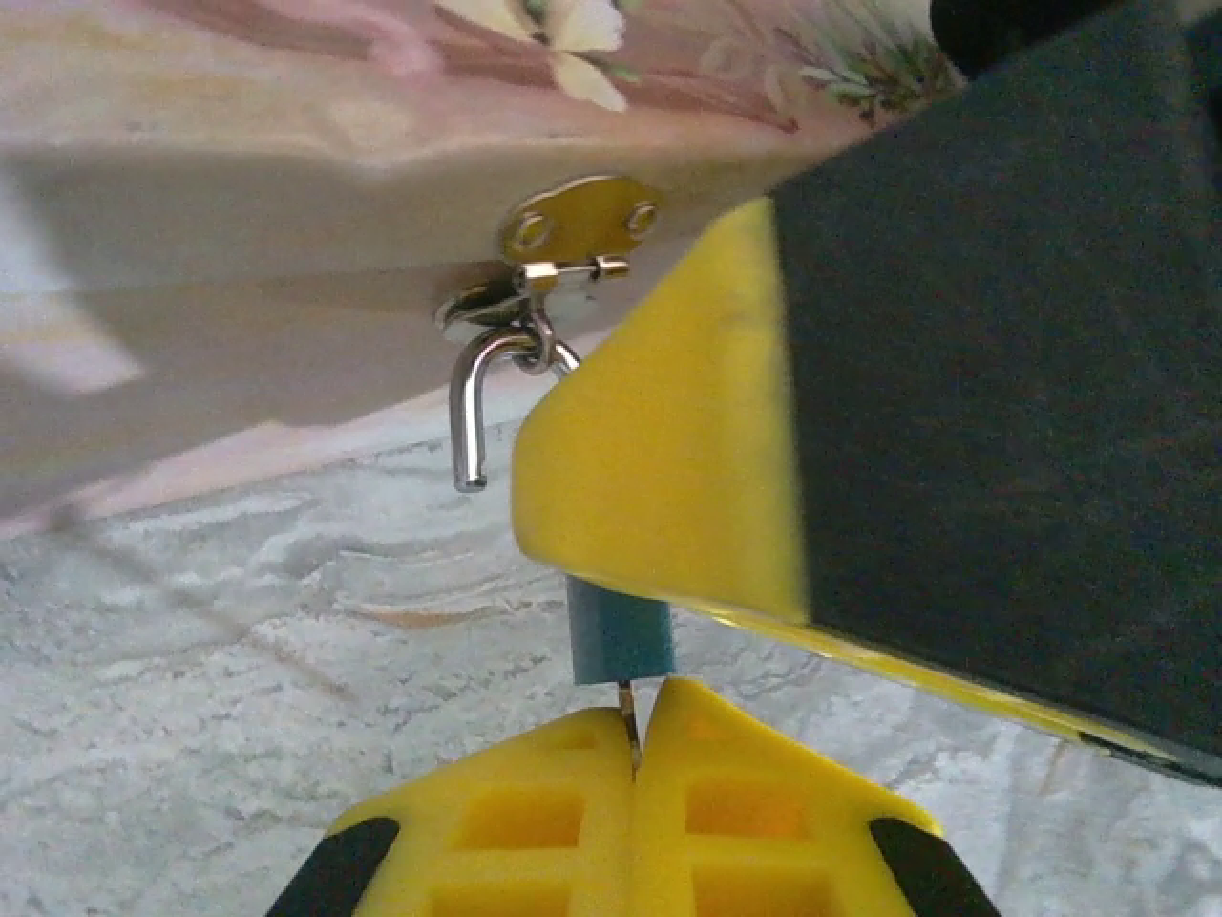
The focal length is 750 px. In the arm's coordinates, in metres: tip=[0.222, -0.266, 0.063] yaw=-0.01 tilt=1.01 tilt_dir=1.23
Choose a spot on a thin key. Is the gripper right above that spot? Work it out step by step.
Thin key: at (623, 698)
Where the gripper would land: (630, 741)
Offset right in the picture ≈ -0.005 m
Offset up in the picture ≈ 0.004 m
Picture right, in the arm's axes = (cos(yaw), sin(yaw)) = (cos(-0.01), sin(-0.01)) = (1.000, -0.010)
Picture up, in the arm's axes = (-sin(yaw), cos(yaw)) = (0.010, 1.000)
Move = offset right × picture right + offset up × picture up = -0.005 × (1.000, -0.010) + 0.004 × (0.010, 1.000) = (-0.005, 0.004) m
New position = tip + move = (0.222, -0.266) + (-0.005, 0.004) = (0.217, -0.262) m
Length of the move = √((-0.005)² + 0.004²) = 0.006 m
Lined up (within 0.02 m)? 0.006 < 0.02, so yes
